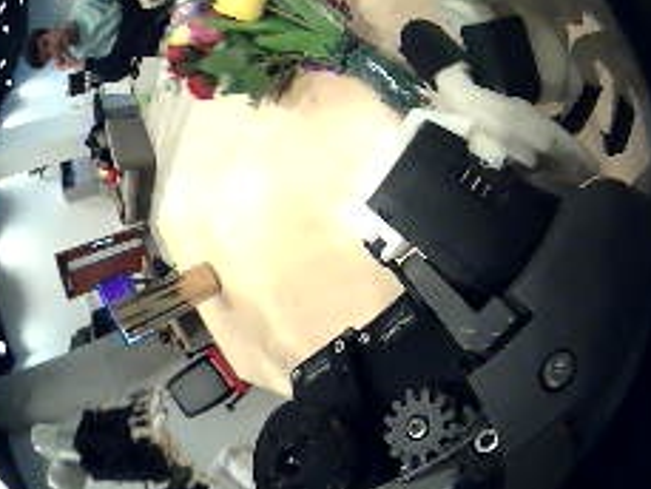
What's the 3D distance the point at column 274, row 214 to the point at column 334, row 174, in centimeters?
12.9
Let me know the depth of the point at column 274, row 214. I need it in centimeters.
34.0
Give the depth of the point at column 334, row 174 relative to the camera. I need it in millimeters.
261
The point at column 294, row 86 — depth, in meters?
0.238
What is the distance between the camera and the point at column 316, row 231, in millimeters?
306
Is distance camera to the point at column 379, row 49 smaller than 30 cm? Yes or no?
yes
